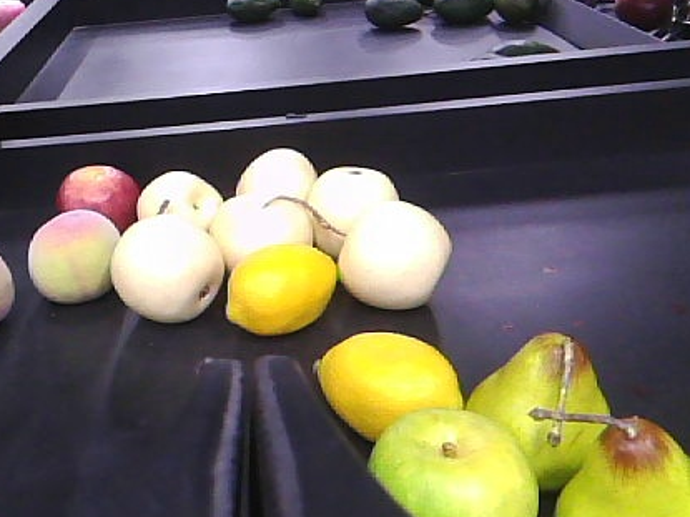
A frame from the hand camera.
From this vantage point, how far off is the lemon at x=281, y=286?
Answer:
~58.8 centimetres
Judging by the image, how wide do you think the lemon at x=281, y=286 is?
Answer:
~7.8 centimetres
